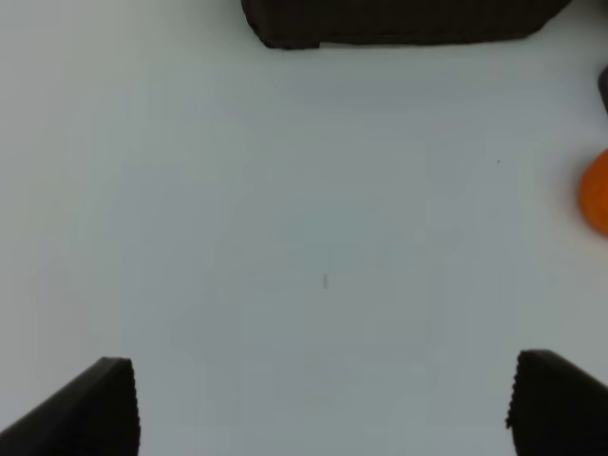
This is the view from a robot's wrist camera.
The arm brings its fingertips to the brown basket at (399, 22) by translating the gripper 0.068 metres right, 0.049 metres up and 0.368 metres forward.
